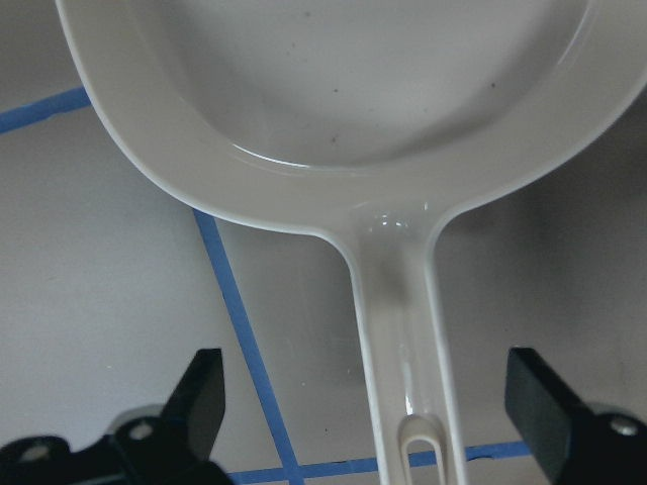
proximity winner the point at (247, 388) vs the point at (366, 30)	point at (366, 30)
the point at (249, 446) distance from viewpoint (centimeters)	28.2
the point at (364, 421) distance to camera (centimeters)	26.6
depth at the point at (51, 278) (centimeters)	26.6
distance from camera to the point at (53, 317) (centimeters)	27.4
